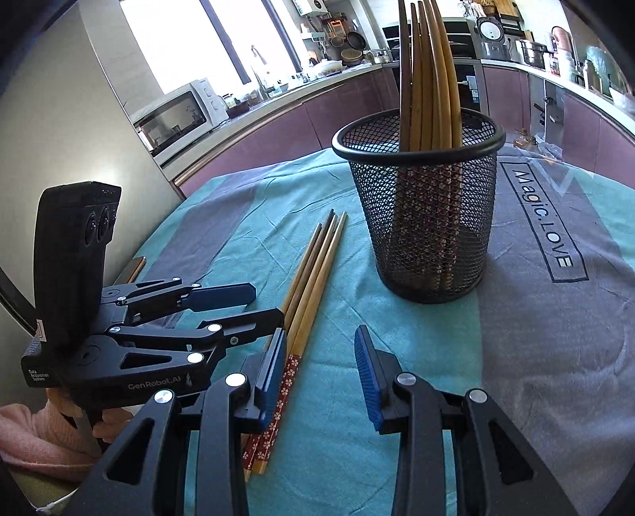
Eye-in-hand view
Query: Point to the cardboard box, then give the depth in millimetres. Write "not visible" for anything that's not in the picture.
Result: not visible
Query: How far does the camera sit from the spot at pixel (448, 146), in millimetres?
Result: About 105 mm
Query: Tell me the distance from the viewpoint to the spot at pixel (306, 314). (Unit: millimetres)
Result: About 161 mm
